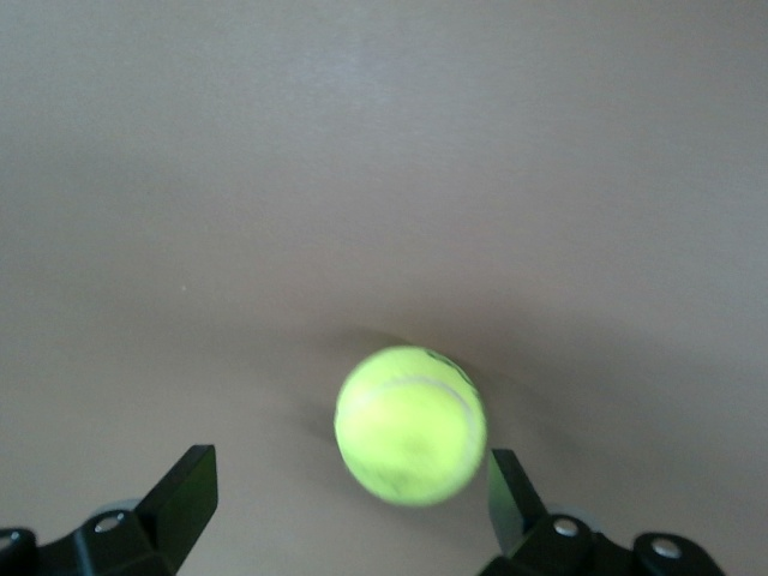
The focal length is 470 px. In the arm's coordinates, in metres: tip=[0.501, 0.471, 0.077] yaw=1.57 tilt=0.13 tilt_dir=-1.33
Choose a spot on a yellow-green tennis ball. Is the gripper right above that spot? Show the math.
Yellow-green tennis ball: at (409, 423)
Spot straight below the gripper: (369, 422)
Gap right in the picture ≈ 0.017 m
Gap up in the picture ≈ 0.001 m
Picture right, in the arm's axes = (cos(yaw), sin(yaw)) = (cos(1.57), sin(1.57)) = (0.001, 1.000)
Picture up, in the arm's axes = (-sin(yaw), cos(yaw)) = (-1.000, 0.001)
Move = gap right × picture right + gap up × picture up = 0.017 × (0.001, 1.000) + 0.001 × (-1.000, 0.001) = (-0.001, 0.017) m
Target = tip + move = (0.501, 0.471) + (-0.001, 0.017) = (0.500, 0.488) m
Length of the move = √((-0.001)² + 0.017²) = 0.017 m
Lined up (within 0.02 m)? 0.017 < 0.02, so yes
